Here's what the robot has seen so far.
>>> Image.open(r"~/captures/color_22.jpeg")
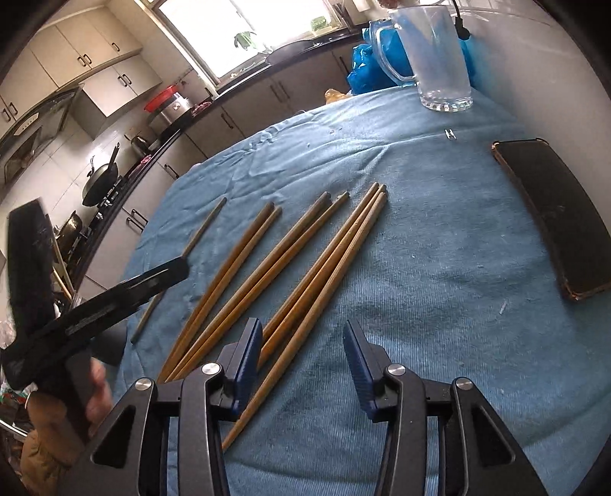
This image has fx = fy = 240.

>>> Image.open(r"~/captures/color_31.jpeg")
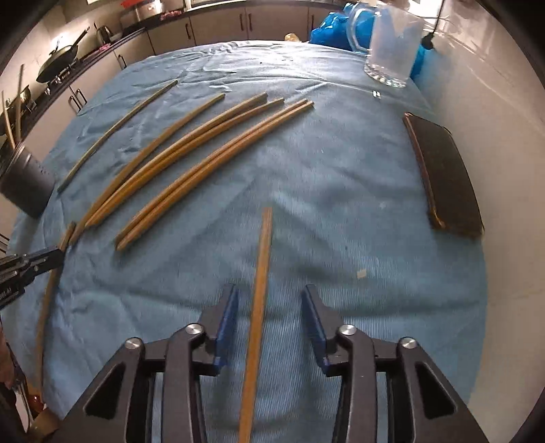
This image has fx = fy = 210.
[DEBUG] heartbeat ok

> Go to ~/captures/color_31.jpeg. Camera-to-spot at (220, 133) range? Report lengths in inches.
7.2
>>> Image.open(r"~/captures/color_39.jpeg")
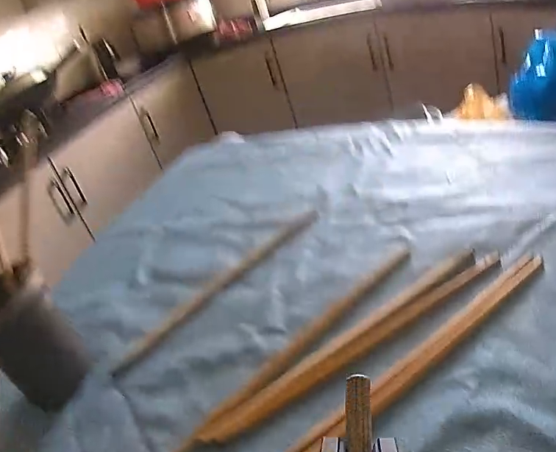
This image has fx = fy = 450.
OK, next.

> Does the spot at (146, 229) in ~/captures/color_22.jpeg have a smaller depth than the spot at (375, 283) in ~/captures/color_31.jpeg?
no
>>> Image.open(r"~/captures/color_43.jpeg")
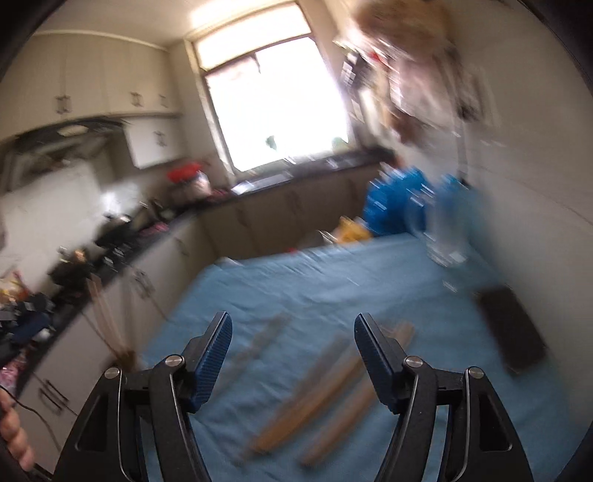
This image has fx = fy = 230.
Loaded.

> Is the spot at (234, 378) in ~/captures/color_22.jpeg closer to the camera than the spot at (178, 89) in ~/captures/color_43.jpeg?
yes
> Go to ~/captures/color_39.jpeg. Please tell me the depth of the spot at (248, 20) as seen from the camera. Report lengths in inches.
74.9
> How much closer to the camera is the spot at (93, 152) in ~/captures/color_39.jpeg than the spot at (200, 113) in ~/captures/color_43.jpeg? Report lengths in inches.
16.7
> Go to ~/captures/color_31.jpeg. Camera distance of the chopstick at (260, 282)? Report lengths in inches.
5.1
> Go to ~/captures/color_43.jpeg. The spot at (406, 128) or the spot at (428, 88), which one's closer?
spot at (428, 88)
